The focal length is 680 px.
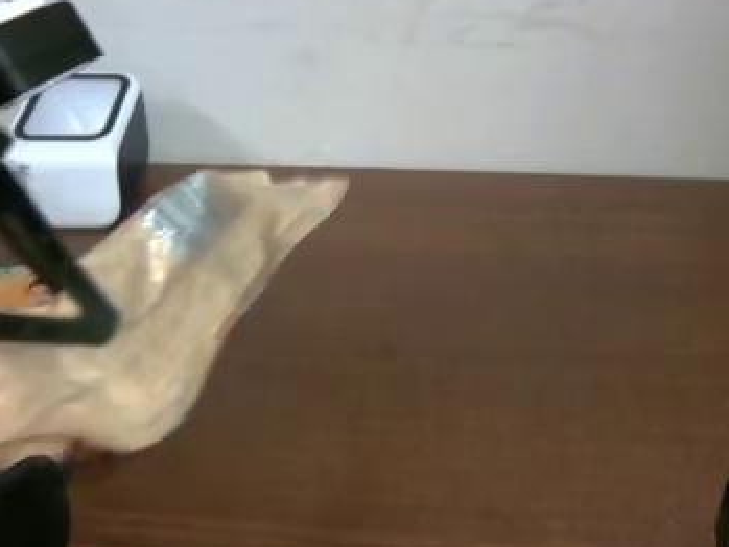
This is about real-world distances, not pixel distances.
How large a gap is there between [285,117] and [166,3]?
0.137m

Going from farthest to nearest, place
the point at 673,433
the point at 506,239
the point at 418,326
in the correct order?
1. the point at 506,239
2. the point at 418,326
3. the point at 673,433

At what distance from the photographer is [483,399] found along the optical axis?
0.361 m

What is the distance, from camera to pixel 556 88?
1.915ft

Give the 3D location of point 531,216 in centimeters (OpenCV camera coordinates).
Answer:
(13.7, -4.7, 54.8)

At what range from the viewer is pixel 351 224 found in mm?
533

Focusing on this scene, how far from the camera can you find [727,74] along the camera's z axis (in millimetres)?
565

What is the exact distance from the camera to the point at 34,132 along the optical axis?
51.7 centimetres

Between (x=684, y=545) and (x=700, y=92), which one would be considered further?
(x=700, y=92)

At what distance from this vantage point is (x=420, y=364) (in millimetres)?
387

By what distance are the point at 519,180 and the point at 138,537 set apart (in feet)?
1.441

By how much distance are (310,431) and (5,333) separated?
0.498 feet

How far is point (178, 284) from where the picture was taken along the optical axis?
28.2 centimetres

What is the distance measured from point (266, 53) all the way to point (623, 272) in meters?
0.348

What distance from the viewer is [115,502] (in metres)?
0.305

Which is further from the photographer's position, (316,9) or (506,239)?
(316,9)

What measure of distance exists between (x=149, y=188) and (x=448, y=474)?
1.282 ft

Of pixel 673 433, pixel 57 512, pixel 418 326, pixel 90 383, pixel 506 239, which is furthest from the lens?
pixel 506 239

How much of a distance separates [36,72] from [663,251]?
429 mm

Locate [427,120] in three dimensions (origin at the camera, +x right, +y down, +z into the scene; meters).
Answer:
(0.057, -0.139, 0.607)

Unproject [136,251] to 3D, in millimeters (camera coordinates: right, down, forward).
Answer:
(-94, -9, 285)

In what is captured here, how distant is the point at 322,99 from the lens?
23.74 inches

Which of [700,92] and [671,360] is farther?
[700,92]
